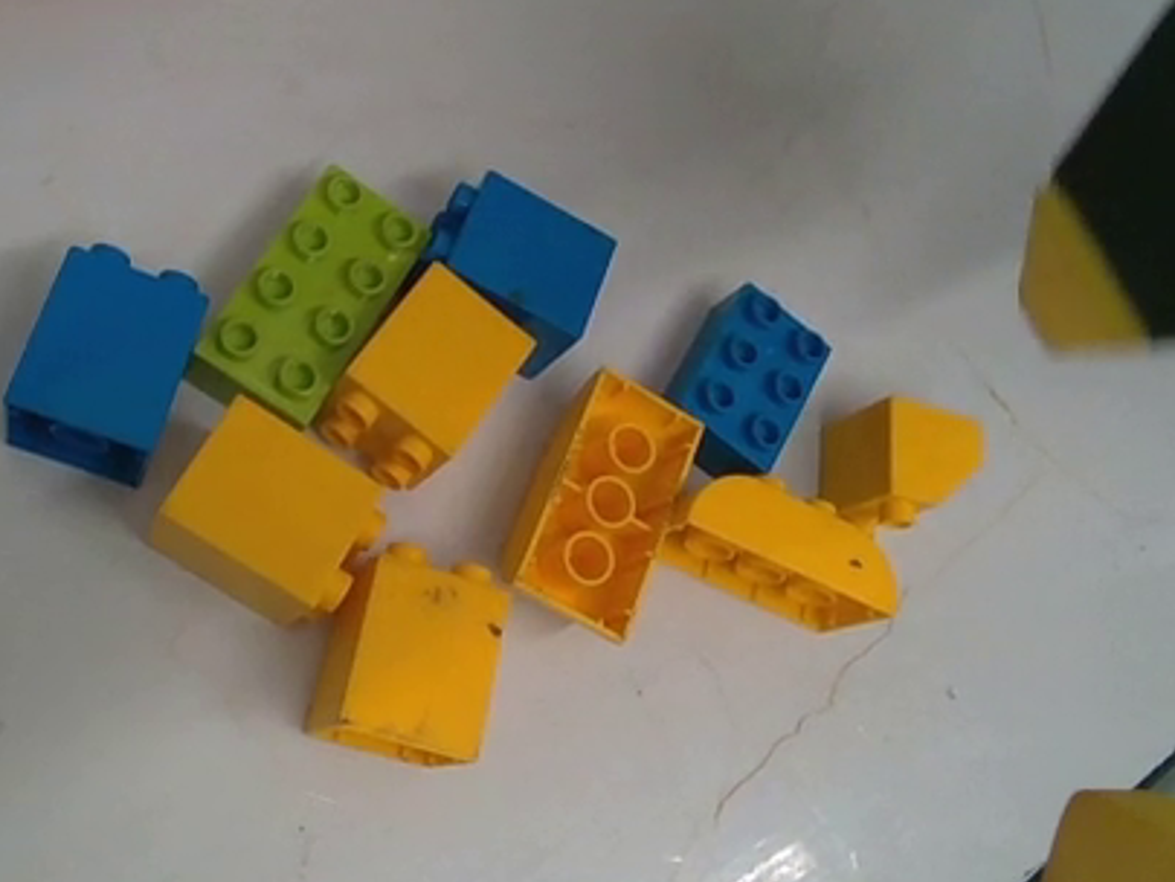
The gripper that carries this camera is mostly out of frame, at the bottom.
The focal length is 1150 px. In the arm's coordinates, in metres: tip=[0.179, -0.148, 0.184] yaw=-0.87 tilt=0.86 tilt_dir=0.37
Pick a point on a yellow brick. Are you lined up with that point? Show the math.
Yellow brick: pixel (445, 352)
Going straight down, the gripper lands at: (191, 854)
Error right in the picture ≈ 0.046 m
Error up in the picture ≈ 0.110 m
Picture right, in the arm's axes = (cos(yaw), sin(yaw)) = (cos(-0.87), sin(-0.87)) = (0.645, -0.764)
Picture up, in the arm's axes = (-sin(yaw), cos(yaw)) = (0.764, 0.645)
Move = error right · picture right + error up · picture up = 0.046 · (0.645, -0.764) + 0.110 · (0.764, 0.645) = (0.114, 0.036) m
Goal = tip + move = (0.179, -0.148) + (0.114, 0.036) = (0.293, -0.112) m
Length of the move = √(0.114² + 0.036²) = 0.120 m
Lined up (within 0.02 m)? 0.120 ≥ 0.02, so no
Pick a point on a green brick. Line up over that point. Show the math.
Green brick: pixel (285, 338)
Going straight down, the gripper lands at: (191, 854)
Error right in the picture ≈ 0.011 m
Error up in the picture ≈ 0.114 m
Picture right, in the arm's axes = (cos(yaw), sin(yaw)) = (cos(-0.87), sin(-0.87)) = (0.645, -0.764)
Picture up, in the arm's axes = (-sin(yaw), cos(yaw)) = (0.764, 0.645)
Move = error right · picture right + error up · picture up = 0.011 · (0.645, -0.764) + 0.114 · (0.764, 0.645) = (0.094, 0.065) m
Goal = tip + move = (0.179, -0.148) + (0.094, 0.065) = (0.273, -0.083) m
Length of the move = √(0.094² + 0.065²) = 0.114 m
Lined up already (within 0.02 m)? 0.114 ≥ 0.02, so no
